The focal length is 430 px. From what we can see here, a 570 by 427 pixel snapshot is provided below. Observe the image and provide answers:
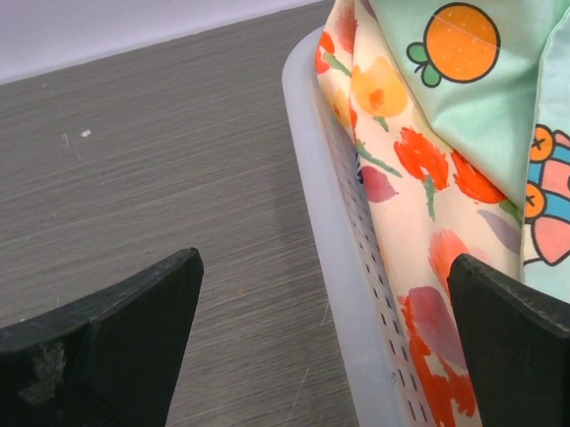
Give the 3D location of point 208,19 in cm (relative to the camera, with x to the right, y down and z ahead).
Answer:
(-7.7, -20.0, 44.6)

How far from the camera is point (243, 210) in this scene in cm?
29.7

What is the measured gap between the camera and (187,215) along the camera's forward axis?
0.303 m

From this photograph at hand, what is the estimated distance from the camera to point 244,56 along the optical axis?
39.9 cm

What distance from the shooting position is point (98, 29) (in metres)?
0.447

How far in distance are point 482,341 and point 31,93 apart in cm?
45.0

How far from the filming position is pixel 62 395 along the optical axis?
0.079 metres

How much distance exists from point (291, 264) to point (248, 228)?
4.1cm

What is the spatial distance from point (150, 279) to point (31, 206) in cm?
26.7

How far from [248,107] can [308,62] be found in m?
0.169

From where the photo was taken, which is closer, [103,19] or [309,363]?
[309,363]

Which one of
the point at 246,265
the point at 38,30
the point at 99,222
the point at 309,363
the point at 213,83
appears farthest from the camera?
the point at 38,30

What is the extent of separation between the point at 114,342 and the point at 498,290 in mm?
91

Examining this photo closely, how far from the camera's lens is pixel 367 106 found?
7.35 inches

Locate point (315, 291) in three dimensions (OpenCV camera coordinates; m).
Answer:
(0.019, 0.046, 0.251)

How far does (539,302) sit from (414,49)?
0.452 ft

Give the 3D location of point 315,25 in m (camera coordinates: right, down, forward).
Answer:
(0.030, -0.182, 0.409)

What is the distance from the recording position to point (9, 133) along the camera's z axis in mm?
395

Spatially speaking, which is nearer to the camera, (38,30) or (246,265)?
(246,265)

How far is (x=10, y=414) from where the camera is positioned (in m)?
0.067

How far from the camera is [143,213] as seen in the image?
31.2cm

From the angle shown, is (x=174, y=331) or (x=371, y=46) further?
(x=371, y=46)

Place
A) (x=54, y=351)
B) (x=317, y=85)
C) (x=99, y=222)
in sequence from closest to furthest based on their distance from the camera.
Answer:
1. (x=54, y=351)
2. (x=317, y=85)
3. (x=99, y=222)
